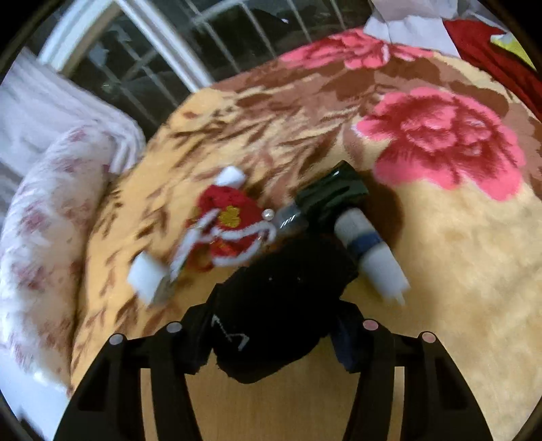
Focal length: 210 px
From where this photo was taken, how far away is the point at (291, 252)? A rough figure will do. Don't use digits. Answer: ninety-nine millimetres
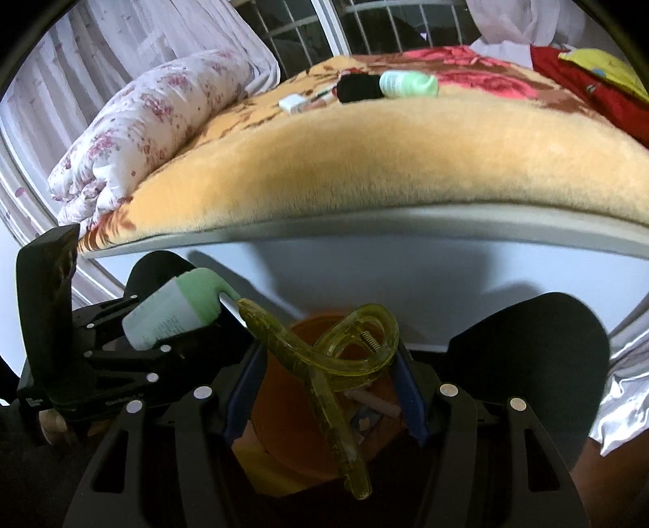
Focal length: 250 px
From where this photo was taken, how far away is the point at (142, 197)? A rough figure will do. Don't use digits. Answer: two hundred eighty-eight millimetres
